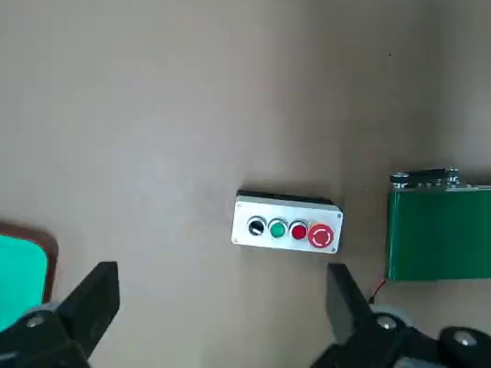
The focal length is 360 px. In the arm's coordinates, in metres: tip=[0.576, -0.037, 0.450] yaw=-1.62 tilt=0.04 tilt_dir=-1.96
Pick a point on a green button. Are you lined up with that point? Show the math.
Green button: pixel (277, 230)
Going straight down, the gripper lands at: (234, 147)
Error right in the image ≈ 0.066 m
Error up in the image ≈ -0.122 m
Image right, in the arm's axes = (cos(yaw), sin(yaw)) = (cos(-1.62), sin(-1.62)) = (-0.049, -0.999)
Image up, in the arm's axes = (-sin(yaw), cos(yaw)) = (0.999, -0.049)
Move = error right · image right + error up · image up = 0.066 · (-0.049, -0.999) + (-0.122) · (0.999, -0.049) = (-0.125, -0.060) m
New position = tip + move = (0.576, -0.037) + (-0.125, -0.060) = (0.451, -0.097) m
Length of the move = √((-0.125)² + (-0.060)²) = 0.139 m
Lined up (within 0.02 m)? 0.139 ≥ 0.02, so no
